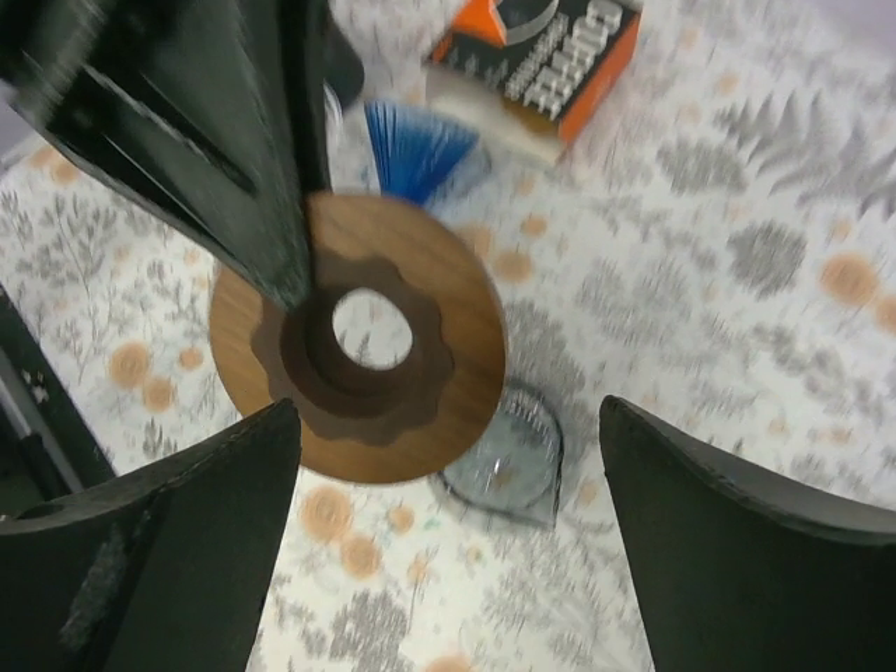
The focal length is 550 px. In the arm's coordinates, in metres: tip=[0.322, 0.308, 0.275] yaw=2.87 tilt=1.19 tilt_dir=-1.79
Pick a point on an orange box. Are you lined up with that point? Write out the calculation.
Orange box: at (524, 70)
Going straight down, the gripper lands at: (460, 429)
Gap right in the picture ≈ 0.031 m
Gap up in the picture ≈ 0.299 m
Picture right, in the arm's axes = (cos(yaw), sin(yaw)) = (cos(2.87), sin(2.87)) = (-0.963, 0.268)
Picture up, in the arm's axes = (-sin(yaw), cos(yaw)) = (-0.268, -0.963)
Move = gap right · picture right + gap up · picture up = 0.031 · (-0.963, 0.268) + 0.299 · (-0.268, -0.963) = (-0.110, -0.280) m
Goal = tip + move = (0.322, 0.308) + (-0.110, -0.280) = (0.212, 0.028) m
Distance to move = √((-0.110)² + (-0.280)²) = 0.301 m
Lined up (within 0.02 m)? 0.301 ≥ 0.02, so no
